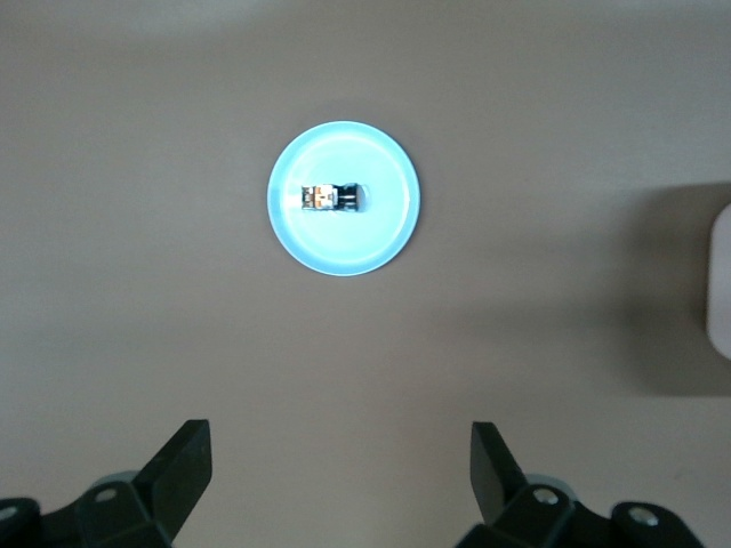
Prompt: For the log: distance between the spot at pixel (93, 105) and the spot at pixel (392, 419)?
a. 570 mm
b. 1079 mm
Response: a

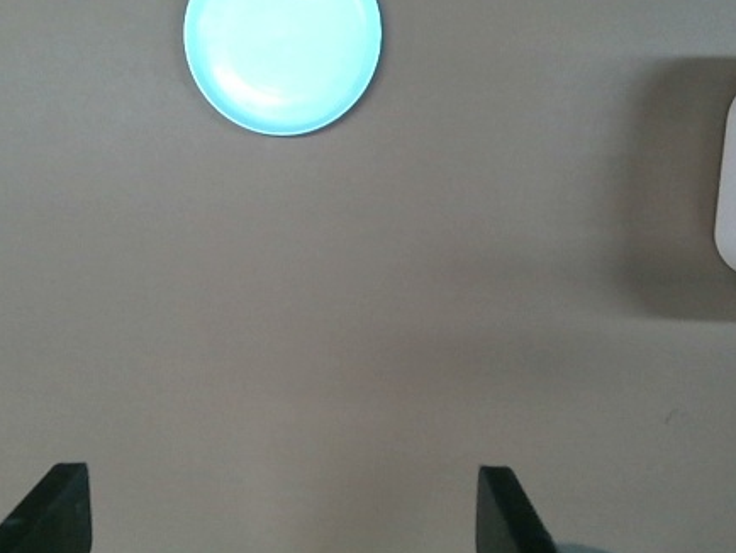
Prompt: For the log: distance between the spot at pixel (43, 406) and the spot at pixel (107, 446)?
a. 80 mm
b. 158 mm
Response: a

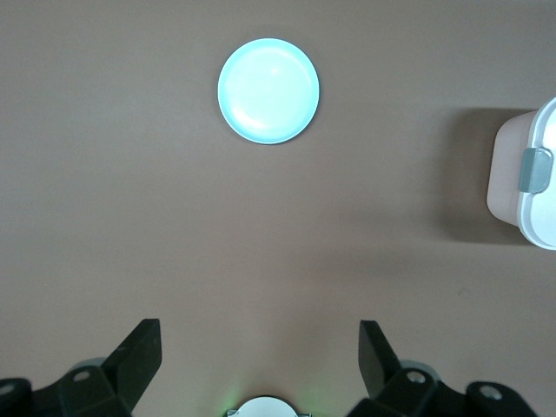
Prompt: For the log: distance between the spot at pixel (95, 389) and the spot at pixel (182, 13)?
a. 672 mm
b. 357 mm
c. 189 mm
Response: a

